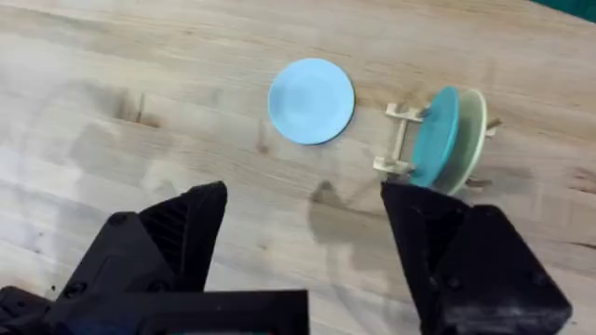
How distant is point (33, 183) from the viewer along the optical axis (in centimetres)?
52.7

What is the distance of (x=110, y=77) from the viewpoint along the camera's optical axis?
0.52 m

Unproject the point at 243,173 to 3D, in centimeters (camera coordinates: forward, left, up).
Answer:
(46.4, 8.0, -1.5)

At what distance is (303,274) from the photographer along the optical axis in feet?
1.44

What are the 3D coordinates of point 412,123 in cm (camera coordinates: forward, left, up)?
(42.5, -13.7, 4.9)

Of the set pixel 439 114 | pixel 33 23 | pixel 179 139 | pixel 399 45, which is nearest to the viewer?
pixel 439 114

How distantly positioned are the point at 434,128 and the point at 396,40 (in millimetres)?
145

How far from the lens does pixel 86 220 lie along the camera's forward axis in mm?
505

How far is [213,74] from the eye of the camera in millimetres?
484

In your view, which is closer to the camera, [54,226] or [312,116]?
[312,116]

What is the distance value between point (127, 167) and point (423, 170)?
409mm

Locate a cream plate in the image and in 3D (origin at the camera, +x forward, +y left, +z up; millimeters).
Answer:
[475, 137], at (312, -158, 23)

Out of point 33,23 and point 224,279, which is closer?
point 224,279

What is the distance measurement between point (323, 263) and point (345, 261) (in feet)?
0.09

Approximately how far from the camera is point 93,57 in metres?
0.52

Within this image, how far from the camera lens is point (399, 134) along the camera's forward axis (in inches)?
16.67

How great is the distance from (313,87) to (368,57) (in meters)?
0.08

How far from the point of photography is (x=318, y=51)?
457 millimetres
